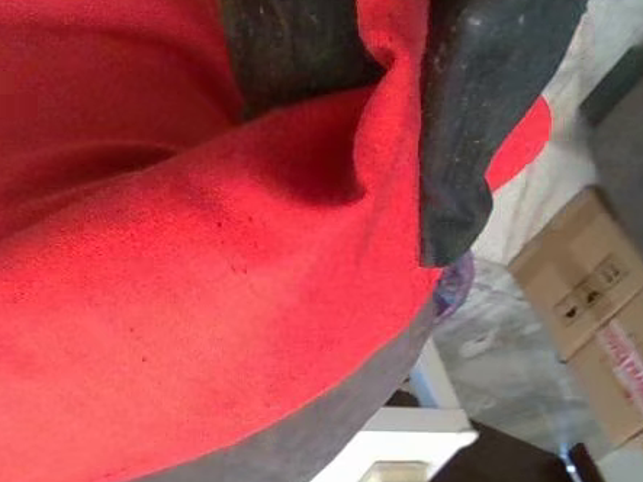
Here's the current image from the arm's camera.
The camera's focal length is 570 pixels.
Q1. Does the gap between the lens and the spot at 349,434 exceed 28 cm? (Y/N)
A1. Y

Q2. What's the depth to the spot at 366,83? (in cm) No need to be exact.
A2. around 6 cm

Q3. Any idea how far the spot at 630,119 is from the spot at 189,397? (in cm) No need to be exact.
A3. around 94 cm

